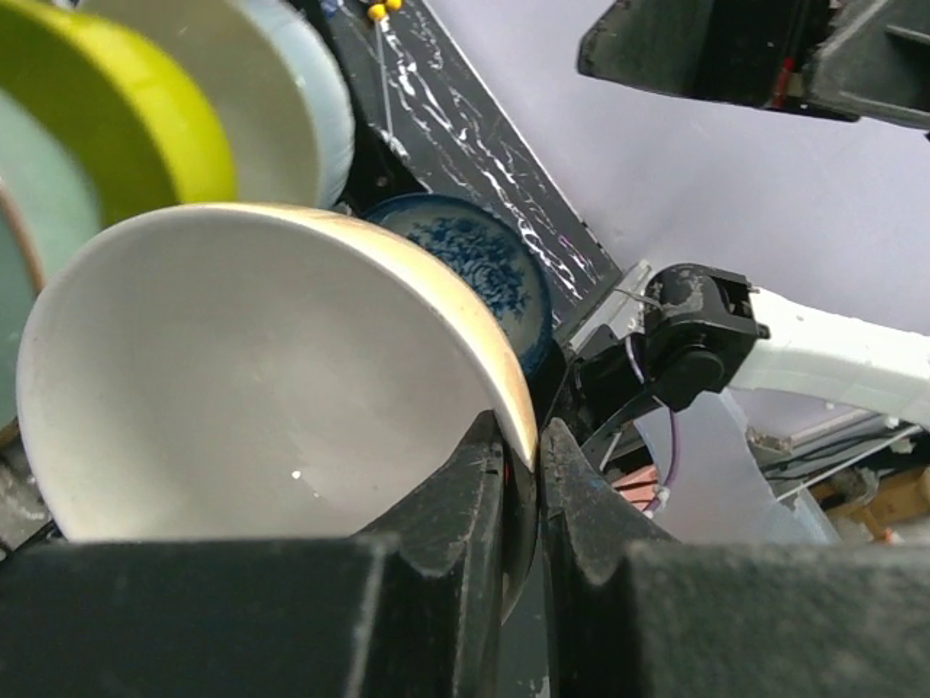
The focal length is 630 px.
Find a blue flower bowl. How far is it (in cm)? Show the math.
Location: (478, 246)
Edges: (409, 195), (550, 332)
Apparent size = sqrt((550 - 409)^2 + (332 - 195)^2) = 197 px
Physical size: about 9.7 cm
Depth = focal length * physical size / apparent size = 630 * 9.7 / 197 = 31.0 cm
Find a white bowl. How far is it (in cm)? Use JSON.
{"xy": [252, 51], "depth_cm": 22.7}
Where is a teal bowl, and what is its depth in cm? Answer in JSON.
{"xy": [12, 197], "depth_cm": 13.9}
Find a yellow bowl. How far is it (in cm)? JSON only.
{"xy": [89, 76], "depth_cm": 17.8}
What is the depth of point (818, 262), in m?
0.68
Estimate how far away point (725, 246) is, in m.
0.71
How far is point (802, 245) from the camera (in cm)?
67.8
